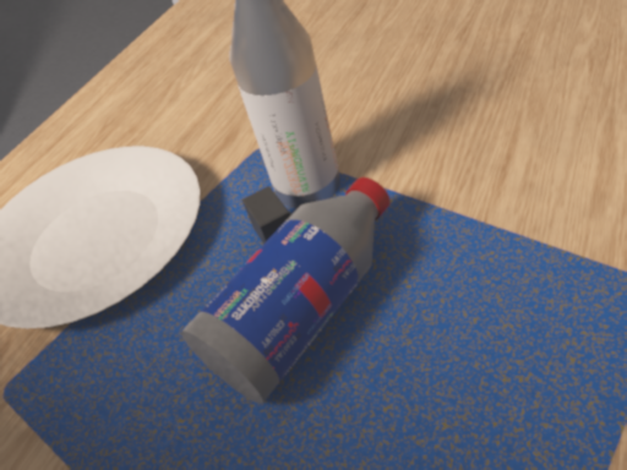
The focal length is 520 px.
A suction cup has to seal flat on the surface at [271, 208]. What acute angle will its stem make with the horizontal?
90°

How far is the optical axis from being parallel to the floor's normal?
43°

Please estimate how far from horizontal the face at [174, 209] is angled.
23°

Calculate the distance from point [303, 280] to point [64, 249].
251 millimetres

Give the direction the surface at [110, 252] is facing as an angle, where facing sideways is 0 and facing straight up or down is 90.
90°

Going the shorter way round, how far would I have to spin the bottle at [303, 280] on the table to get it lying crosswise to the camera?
52°

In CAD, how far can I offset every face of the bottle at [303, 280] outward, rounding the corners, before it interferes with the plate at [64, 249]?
74 millimetres

